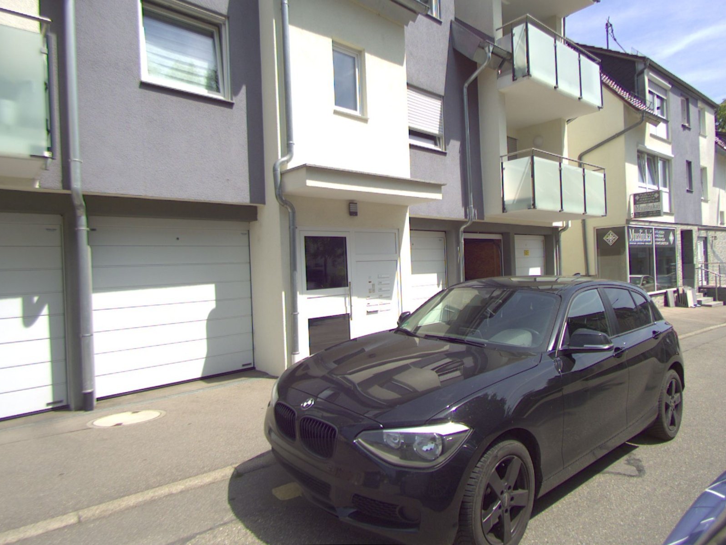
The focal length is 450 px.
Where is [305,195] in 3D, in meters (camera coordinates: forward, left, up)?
(6.78, 0.87, 1.12)

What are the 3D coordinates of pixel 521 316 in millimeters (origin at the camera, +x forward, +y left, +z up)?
(5107, -1784, -481)

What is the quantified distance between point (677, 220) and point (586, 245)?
4.69m

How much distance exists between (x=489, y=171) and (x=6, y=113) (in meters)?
9.00

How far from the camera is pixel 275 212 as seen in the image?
6518 mm

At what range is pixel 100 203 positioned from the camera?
542 centimetres

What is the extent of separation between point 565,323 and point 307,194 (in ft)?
12.6

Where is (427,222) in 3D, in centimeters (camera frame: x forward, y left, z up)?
(965, -139, 104)

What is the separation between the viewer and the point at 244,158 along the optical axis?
6.47 m

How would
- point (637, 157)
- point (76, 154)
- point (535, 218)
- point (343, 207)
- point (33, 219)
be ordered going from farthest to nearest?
point (637, 157) > point (535, 218) > point (343, 207) > point (33, 219) > point (76, 154)

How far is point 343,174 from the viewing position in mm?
6380

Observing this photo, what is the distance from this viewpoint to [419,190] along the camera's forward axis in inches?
290

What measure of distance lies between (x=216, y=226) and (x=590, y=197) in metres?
9.29

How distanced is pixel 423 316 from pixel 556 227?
11110 mm

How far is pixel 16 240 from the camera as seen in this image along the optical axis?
5111 millimetres

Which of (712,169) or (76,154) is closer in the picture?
(76,154)

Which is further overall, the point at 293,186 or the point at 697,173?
the point at 697,173

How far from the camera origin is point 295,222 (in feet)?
21.2

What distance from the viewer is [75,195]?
489 cm

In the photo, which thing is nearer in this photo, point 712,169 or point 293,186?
point 293,186

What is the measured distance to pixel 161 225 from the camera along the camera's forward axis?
6.21m

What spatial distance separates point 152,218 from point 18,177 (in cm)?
162

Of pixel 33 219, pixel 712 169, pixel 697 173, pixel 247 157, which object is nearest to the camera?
pixel 33 219
